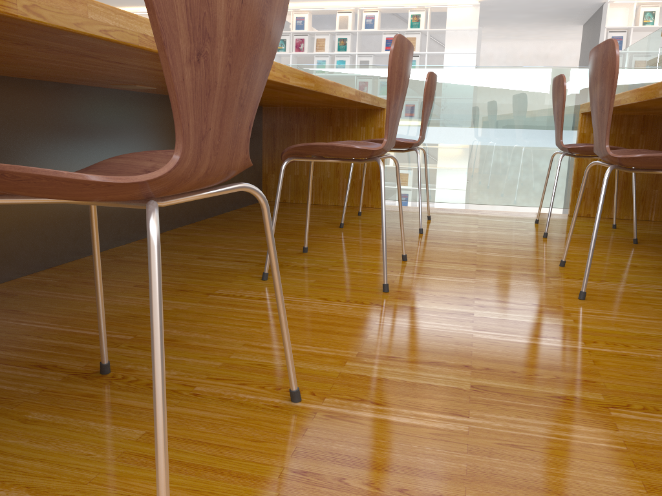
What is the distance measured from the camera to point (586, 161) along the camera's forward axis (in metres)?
3.11

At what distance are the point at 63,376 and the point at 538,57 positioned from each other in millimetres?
12851

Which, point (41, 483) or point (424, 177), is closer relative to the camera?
point (41, 483)

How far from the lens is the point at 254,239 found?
228cm

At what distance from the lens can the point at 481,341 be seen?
1238mm

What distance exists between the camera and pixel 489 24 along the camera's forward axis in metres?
10.3

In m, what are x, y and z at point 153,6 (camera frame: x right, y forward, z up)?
(-0.16, 0.50, 0.21)

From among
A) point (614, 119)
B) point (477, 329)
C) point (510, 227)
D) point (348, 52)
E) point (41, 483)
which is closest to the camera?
point (41, 483)

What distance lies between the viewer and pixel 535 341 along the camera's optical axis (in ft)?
4.09

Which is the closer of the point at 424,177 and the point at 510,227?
the point at 510,227

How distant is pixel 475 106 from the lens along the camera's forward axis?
3.21 metres

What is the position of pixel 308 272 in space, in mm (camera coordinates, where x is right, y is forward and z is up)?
(-69, 1786, -78)

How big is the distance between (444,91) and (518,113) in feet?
1.39

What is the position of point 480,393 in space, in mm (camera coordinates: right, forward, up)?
(258, 994, -253)

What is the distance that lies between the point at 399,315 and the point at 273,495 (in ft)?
2.45

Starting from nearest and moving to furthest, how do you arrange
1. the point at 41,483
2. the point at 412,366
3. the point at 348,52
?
the point at 41,483 → the point at 412,366 → the point at 348,52

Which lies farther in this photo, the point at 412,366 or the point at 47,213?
the point at 47,213

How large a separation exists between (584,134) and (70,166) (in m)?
2.56

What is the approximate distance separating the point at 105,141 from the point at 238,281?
0.75 m

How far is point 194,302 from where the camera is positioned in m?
1.46

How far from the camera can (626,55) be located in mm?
5424

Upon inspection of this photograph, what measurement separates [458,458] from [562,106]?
6.66ft

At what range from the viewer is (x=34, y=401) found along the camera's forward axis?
92 cm
